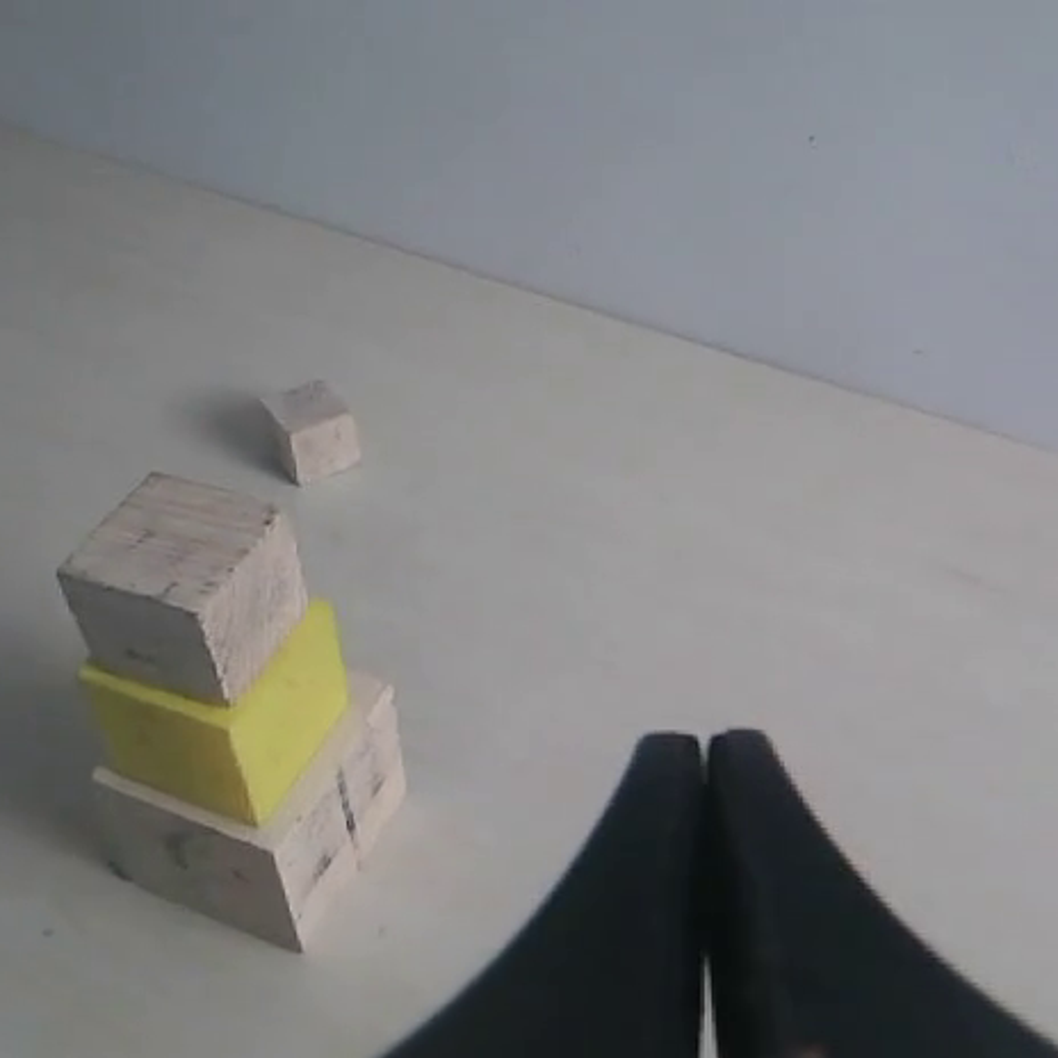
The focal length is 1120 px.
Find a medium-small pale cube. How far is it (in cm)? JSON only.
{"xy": [315, 432], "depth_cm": 64.3}
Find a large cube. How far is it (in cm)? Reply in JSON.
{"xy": [270, 879], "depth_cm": 41.5}
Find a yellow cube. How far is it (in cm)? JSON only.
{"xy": [233, 758], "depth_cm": 37.7}
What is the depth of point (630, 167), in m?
0.742
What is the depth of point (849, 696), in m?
0.571
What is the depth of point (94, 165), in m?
0.918
